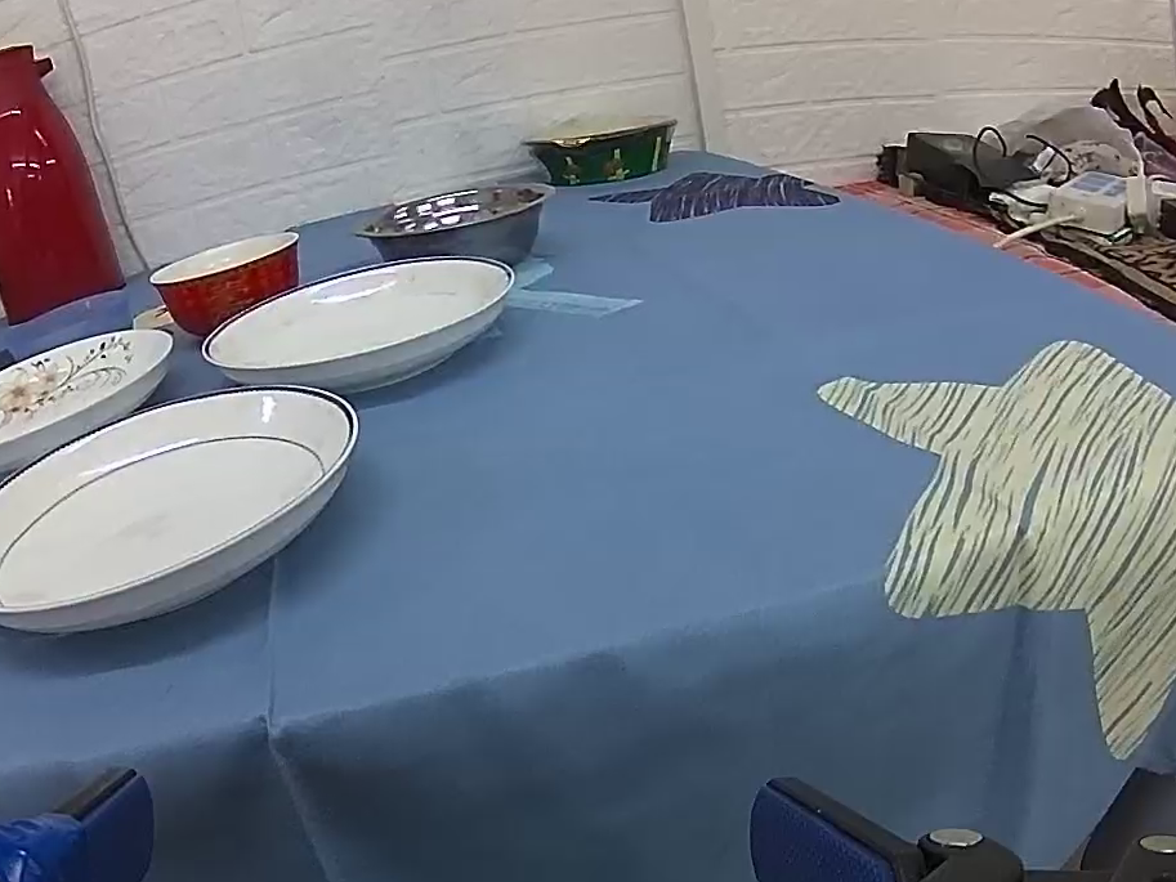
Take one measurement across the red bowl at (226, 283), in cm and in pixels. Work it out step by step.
Physical size ≈ 9.8 cm
Opposite edges: (168, 311), (298, 239)
Size in pixels = √((298 − 168)² + (311 − 239)²) = 149 px
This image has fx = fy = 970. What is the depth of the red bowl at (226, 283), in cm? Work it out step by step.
Distance = focal length × physical size ÷ size in pixels = 970 × 9.8 ÷ 149 = 63.8 cm
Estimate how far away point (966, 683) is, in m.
0.276
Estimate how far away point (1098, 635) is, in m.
0.274
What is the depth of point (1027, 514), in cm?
26.9
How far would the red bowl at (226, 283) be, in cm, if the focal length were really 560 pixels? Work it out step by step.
Distance = focal length × physical size ÷ size in pixels = 560 × 9.8 ÷ 149 = 36.8 cm
